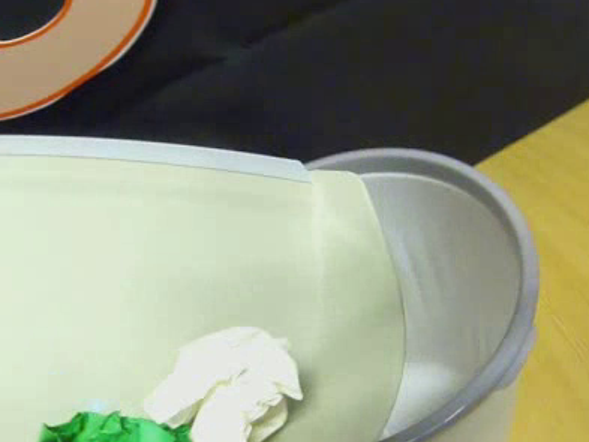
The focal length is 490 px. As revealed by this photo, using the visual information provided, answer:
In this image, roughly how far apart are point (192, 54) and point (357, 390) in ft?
1.200

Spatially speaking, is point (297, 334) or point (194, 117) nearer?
point (297, 334)

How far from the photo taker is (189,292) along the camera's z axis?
0.160 m

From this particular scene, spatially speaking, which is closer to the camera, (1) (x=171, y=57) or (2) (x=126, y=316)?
(2) (x=126, y=316)

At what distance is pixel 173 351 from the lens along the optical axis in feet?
0.491

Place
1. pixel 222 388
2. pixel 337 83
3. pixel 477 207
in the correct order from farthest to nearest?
pixel 337 83 → pixel 477 207 → pixel 222 388

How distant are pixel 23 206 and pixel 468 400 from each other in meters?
0.226

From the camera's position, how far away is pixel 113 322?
0.473 ft

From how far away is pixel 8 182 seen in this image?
0.469ft

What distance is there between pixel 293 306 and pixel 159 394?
0.202ft

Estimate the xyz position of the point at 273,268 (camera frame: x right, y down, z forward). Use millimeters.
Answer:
(-8, 20, 177)

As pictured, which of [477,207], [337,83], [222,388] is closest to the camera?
[222,388]

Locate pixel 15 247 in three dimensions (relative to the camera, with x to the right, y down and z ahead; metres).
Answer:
(-0.090, 0.008, 0.138)

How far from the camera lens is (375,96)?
1.663ft

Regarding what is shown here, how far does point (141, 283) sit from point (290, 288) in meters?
0.055

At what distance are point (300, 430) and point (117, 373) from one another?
65 millimetres

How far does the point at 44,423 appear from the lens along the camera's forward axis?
119mm

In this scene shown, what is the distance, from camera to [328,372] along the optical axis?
16.1 cm

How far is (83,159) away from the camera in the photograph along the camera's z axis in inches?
6.17

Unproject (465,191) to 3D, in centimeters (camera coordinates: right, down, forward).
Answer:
(13.0, -3.0, 34.4)

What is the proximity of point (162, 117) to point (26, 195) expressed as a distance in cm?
30.3

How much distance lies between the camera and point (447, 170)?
1.171 ft

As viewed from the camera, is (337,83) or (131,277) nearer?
(131,277)
